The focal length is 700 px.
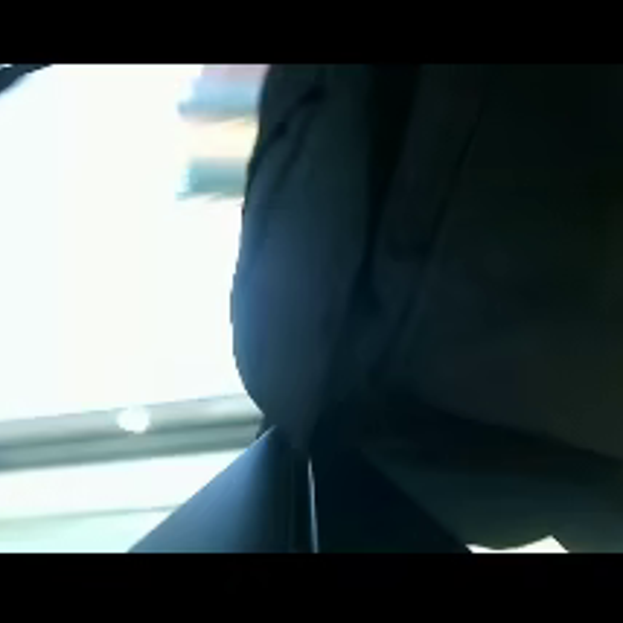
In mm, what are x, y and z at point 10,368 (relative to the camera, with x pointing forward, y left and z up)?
(324, 141, -27)

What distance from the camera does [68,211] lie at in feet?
0.94

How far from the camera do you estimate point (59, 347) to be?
31.6 centimetres

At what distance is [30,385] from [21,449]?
0.04 m

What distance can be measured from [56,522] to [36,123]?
0.669 ft

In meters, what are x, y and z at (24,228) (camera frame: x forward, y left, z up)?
(0.292, 0.121, 0.035)

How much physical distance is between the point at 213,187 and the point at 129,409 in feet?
0.38

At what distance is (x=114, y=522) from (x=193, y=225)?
16.6cm

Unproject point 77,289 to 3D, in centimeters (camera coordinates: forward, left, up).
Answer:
(30.2, 10.2, 1.0)

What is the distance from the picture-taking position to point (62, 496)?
1.151ft

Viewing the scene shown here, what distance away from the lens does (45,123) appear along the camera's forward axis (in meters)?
0.27

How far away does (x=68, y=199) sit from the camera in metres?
0.28

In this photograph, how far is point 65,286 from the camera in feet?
0.99

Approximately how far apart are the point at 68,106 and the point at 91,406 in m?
0.14

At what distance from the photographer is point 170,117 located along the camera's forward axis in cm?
26.5

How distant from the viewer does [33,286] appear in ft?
1.00

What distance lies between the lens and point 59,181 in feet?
0.93

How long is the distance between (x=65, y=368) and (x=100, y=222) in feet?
0.25
